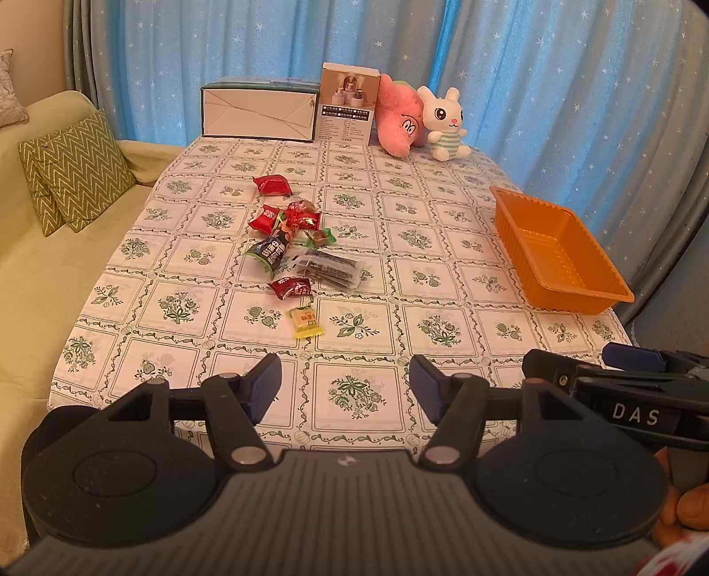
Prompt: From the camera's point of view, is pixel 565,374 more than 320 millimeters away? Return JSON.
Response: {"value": false}

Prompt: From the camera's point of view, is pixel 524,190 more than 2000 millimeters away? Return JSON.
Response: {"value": false}

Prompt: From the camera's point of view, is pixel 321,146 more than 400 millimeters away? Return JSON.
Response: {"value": true}

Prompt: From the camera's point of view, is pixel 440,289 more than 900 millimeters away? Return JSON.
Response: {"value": false}

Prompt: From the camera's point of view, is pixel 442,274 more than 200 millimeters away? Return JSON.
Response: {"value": true}

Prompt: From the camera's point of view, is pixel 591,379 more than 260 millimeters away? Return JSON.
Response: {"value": false}

